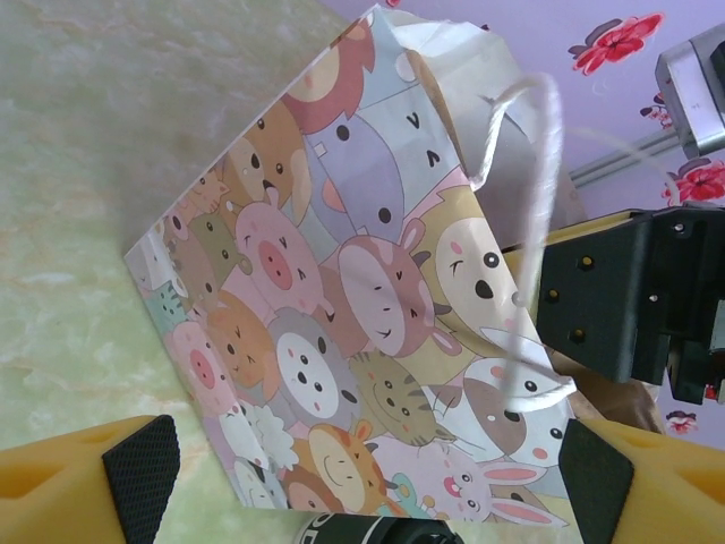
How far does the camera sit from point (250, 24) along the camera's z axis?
0.488 m

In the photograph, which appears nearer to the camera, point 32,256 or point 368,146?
point 368,146

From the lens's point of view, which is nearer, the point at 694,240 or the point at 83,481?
the point at 83,481

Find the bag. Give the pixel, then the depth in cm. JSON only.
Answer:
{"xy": [340, 295], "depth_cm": 19.6}

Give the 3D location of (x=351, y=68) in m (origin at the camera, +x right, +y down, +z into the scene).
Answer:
(-0.004, -0.071, 0.155)

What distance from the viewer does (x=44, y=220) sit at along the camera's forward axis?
30.9 centimetres

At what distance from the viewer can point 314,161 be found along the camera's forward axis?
0.584 ft

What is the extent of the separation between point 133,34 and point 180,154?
117 millimetres

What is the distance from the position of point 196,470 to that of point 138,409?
0.204ft

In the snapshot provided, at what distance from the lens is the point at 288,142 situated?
0.183 m

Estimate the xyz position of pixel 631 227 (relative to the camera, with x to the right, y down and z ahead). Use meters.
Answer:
(0.090, -0.015, 0.148)

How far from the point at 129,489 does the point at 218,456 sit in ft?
0.947

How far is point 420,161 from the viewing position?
5.98 inches

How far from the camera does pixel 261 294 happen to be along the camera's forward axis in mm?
232

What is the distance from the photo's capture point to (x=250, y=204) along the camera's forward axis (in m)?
0.211

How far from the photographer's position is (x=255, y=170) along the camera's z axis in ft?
0.659

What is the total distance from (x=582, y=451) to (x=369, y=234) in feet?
0.359

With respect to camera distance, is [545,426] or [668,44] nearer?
[545,426]
